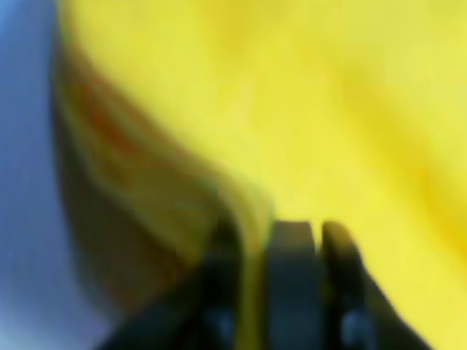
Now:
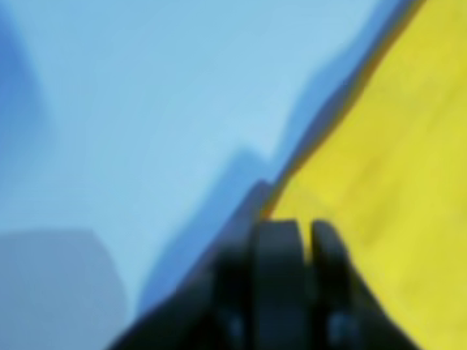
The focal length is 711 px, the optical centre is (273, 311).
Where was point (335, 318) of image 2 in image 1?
on the gripper
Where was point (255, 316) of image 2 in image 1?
on the gripper
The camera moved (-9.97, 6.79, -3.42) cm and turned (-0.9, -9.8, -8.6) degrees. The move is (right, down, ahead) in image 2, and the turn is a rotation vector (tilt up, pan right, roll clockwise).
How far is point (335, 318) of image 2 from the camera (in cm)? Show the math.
Match in image 1: it moves with the camera, so can't triangulate
Depth ~ 9.6 cm
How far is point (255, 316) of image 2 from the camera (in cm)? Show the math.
Match in image 1: it moves with the camera, so can't triangulate
Depth ~ 9.6 cm
